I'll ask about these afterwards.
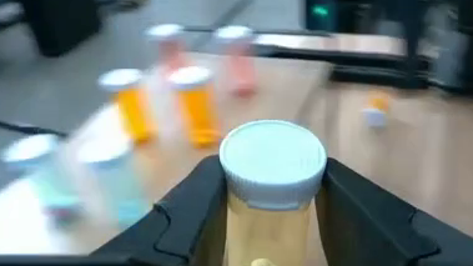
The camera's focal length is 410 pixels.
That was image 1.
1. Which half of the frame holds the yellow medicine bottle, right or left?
Left
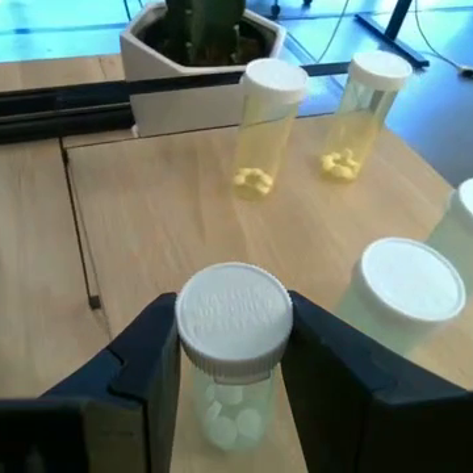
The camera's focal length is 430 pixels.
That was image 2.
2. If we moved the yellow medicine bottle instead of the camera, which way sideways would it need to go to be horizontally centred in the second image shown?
Left
